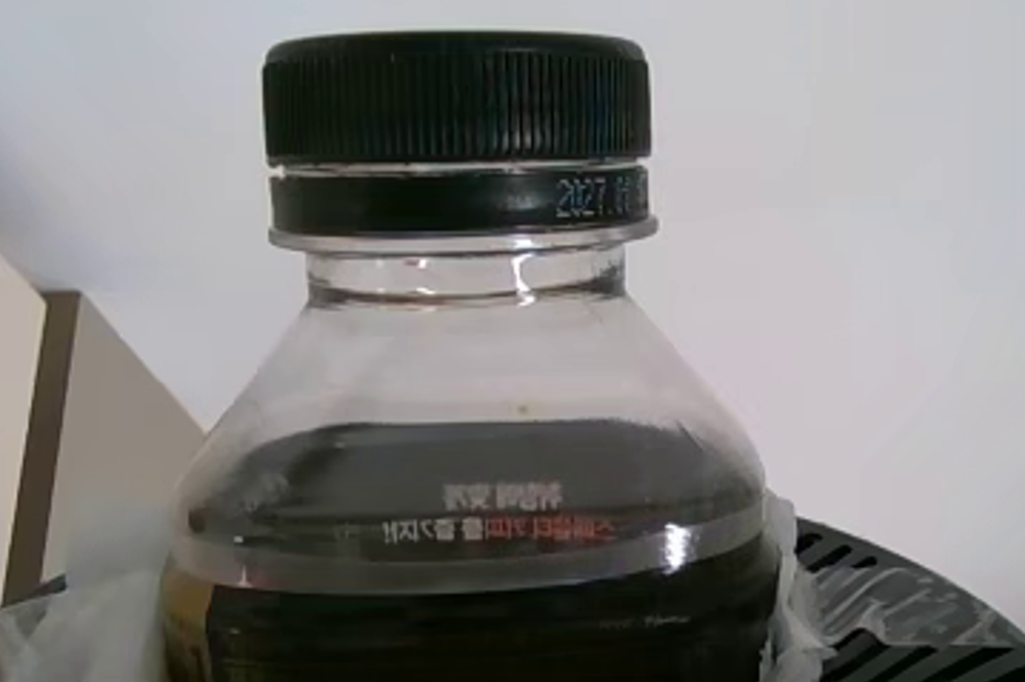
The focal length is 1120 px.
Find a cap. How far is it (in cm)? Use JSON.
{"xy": [435, 132], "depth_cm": 9.3}
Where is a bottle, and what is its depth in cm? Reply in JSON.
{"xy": [472, 574], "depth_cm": 8.9}
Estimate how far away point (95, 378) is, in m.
0.794
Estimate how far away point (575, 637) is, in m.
0.090
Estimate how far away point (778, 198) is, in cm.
66.2
